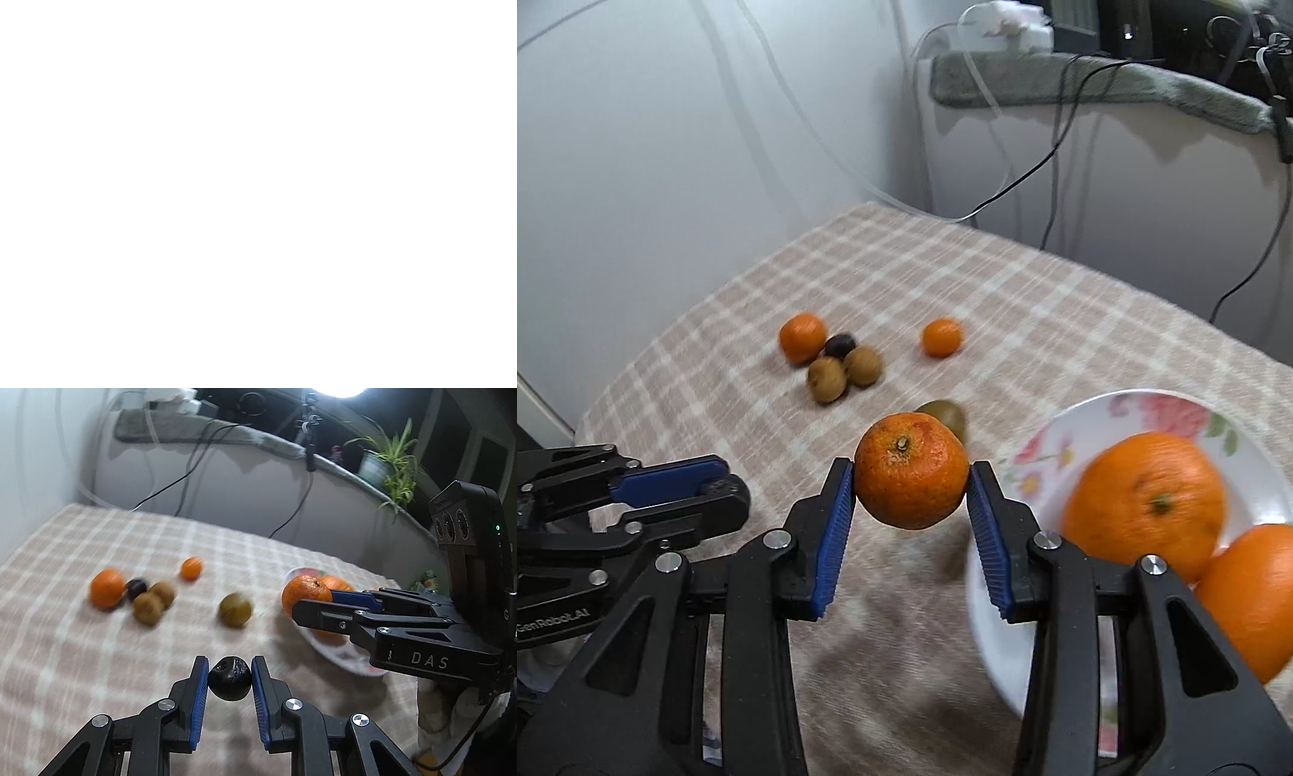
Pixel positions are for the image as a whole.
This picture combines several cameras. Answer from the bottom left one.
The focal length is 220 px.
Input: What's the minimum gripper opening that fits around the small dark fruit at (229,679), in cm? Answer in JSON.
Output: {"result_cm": 2.4}
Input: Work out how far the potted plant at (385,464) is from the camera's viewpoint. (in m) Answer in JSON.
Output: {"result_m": 0.432}
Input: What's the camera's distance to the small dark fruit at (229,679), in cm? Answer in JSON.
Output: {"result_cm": 11.0}
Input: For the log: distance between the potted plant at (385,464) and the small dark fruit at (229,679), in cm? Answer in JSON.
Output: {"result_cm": 72.6}
